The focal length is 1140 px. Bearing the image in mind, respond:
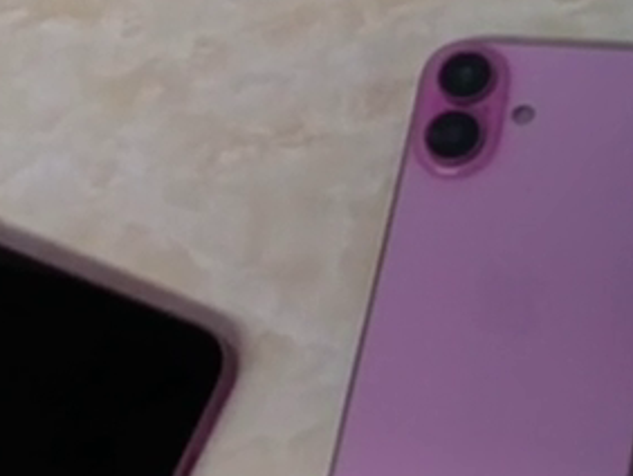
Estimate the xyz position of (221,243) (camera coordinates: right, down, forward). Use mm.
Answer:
(-27, 2, 319)

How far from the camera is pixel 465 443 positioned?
26.9cm

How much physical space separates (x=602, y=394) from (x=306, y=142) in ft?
0.364

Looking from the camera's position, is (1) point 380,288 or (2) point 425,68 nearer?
(1) point 380,288

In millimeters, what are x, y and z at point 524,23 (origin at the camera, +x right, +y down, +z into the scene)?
(58, -59, 318)

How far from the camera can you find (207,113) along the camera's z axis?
338 millimetres

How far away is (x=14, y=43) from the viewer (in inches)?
14.74

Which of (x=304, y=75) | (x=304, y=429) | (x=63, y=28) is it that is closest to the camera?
(x=304, y=429)

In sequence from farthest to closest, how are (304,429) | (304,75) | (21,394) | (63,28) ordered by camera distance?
1. (63,28)
2. (304,75)
3. (21,394)
4. (304,429)

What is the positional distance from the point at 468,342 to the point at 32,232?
0.460 ft

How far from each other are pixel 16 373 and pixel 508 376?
13.6 centimetres

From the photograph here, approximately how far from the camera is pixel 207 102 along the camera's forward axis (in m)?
0.340

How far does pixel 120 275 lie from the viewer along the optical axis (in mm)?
325

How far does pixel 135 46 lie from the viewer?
35.7 cm

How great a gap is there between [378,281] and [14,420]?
0.354 feet

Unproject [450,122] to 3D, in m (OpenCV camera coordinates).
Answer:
(0.035, -0.030, 0.300)

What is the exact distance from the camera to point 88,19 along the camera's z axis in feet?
1.206

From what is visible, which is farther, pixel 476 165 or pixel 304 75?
pixel 304 75

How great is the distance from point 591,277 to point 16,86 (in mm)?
196

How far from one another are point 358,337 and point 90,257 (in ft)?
0.284

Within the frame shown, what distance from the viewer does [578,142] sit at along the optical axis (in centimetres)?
29.1

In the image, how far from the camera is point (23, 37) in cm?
37.4

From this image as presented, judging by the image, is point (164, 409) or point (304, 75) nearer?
point (164, 409)
